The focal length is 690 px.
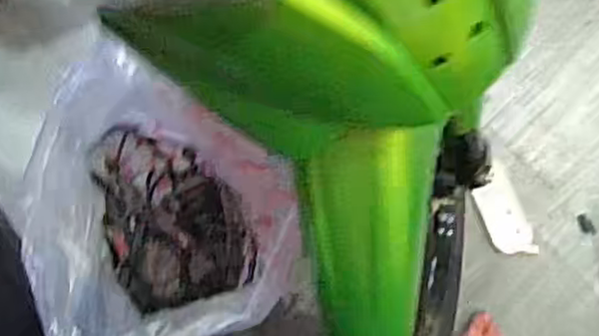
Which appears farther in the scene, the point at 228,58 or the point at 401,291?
the point at 401,291

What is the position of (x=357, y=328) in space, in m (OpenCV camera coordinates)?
(0.053, 0.151, 0.659)

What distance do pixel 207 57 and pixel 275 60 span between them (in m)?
0.054

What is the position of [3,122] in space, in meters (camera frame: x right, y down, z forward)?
(-0.610, -0.094, 1.381)

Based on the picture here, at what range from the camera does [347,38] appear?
497mm

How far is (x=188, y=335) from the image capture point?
0.709 meters

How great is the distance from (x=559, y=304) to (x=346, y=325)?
0.704m

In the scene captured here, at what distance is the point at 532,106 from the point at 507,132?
0.062 m

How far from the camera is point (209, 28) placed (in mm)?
495

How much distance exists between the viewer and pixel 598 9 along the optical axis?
1.272 m

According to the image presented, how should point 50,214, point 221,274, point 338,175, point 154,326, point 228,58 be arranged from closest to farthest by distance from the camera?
point 228,58
point 338,175
point 154,326
point 50,214
point 221,274

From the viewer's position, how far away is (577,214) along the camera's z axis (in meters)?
1.252

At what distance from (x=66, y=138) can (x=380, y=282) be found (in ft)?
1.323

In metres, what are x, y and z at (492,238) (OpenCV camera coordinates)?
(0.336, 0.124, 1.248)

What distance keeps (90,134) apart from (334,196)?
13.92 inches

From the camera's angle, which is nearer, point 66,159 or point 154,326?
point 154,326

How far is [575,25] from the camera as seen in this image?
1.272 m

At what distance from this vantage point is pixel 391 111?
0.567 m

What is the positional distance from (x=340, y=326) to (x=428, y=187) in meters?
0.160

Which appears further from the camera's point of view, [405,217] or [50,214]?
[50,214]

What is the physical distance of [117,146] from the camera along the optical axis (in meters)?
1.258

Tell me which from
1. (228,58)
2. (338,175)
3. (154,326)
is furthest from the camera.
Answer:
(154,326)

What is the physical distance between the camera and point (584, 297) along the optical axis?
123.4 cm
